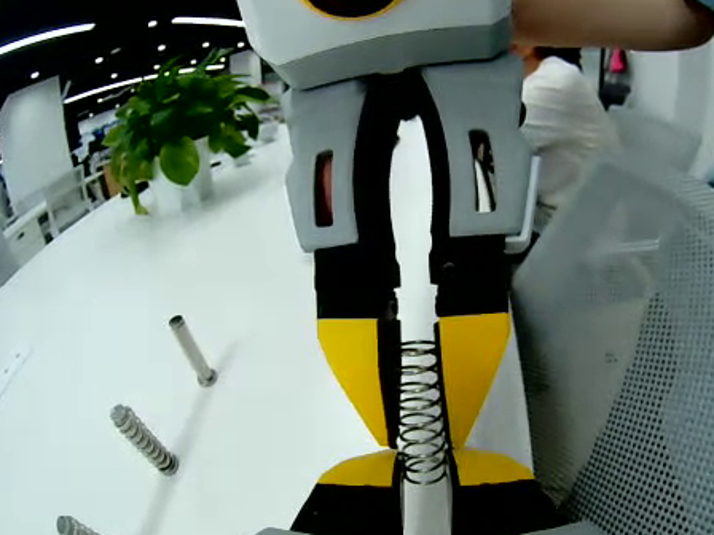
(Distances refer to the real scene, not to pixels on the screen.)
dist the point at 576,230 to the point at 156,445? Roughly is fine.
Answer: Roughly 340 mm.
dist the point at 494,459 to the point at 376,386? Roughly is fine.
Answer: Roughly 43 mm.
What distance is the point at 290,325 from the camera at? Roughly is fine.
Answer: Roughly 282 mm.
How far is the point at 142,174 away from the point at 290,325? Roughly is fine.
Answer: Roughly 522 mm.
